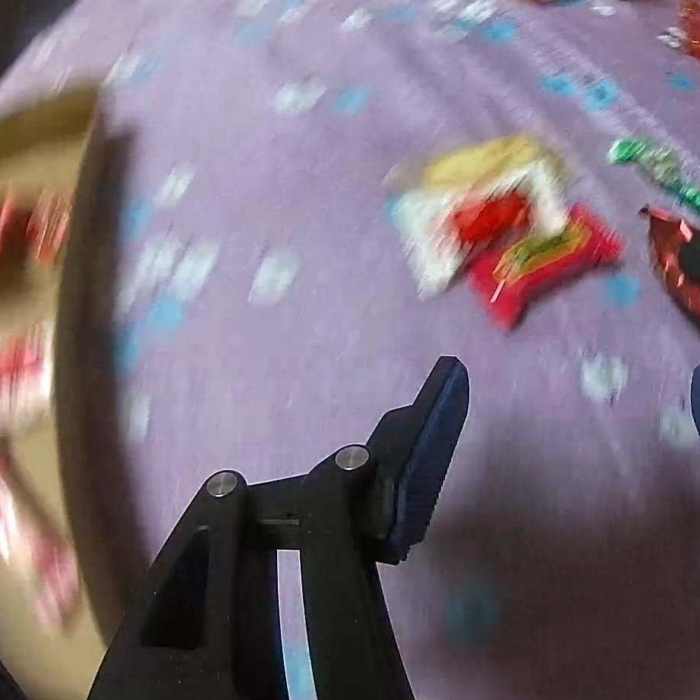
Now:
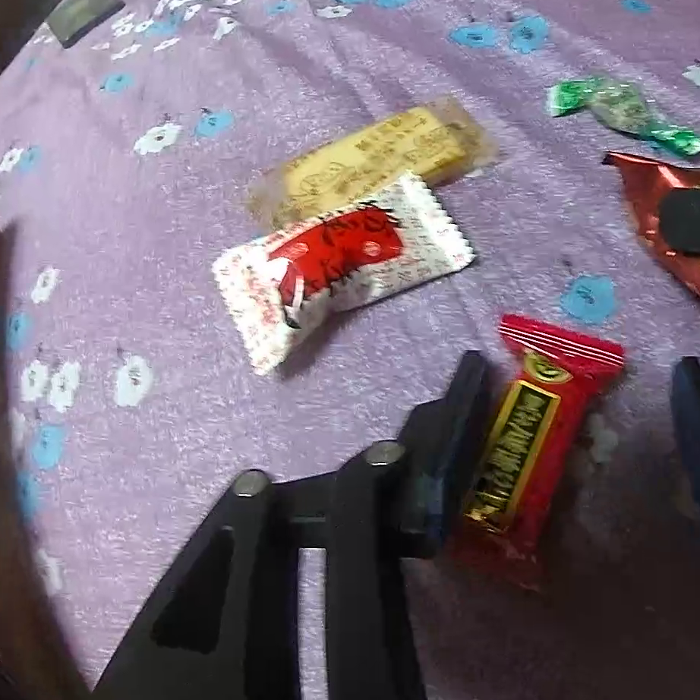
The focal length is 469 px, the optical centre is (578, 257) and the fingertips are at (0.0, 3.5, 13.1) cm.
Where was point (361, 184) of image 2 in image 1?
[481, 180]
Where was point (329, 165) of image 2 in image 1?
[458, 161]
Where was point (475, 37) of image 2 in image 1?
[560, 86]
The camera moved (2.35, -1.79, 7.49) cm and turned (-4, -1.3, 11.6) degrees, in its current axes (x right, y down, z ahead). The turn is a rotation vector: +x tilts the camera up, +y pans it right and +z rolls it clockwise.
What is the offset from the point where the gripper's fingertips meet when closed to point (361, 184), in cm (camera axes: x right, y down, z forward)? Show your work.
Match in image 1: (481, 180)
Lens distortion: too large to triangulate
Estimated depth ≈ 14.7 cm
Right of the camera ≈ -7.5 cm
Down from the camera ≈ -2.5 cm
From the fingertips = (right, down, depth) − fingertips = (-7.5, -2.5, 14.7) − (0.0, 3.5, 13.1) = (-7.5, -6.0, 1.6) cm
Is that point where the fingertips would close? no
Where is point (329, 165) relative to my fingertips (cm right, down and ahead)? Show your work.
Match in image 1: (458, 161)
Lens distortion: too large to triangulate
Estimated depth ≈ 14.9 cm
Right of the camera ≈ -8.9 cm
Down from the camera ≈ -3.3 cm
From the fingertips = (right, down, depth) − fingertips = (-8.9, -3.3, 14.9) − (0.0, 3.5, 13.1) = (-8.9, -6.8, 1.8) cm
Is that point where the fingertips would close? no
